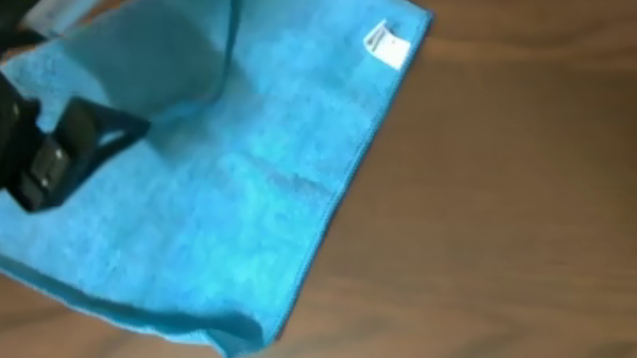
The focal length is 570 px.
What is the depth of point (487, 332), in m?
0.36
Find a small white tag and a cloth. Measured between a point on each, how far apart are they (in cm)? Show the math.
Small white tag: pixel (389, 48), depth ≈ 39.5 cm
Cloth: pixel (173, 251), depth ≈ 38.8 cm
Offset in the image plane ≈ 20.2 cm
Depth offset = 39.5 − 38.8 = 0.7 cm
Straight-line distance = √(offset in the image plane² + depth offset²) = √(20.2² + 0.7²) = 20.2 cm
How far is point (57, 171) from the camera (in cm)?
28.3
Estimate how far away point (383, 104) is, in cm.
39.0
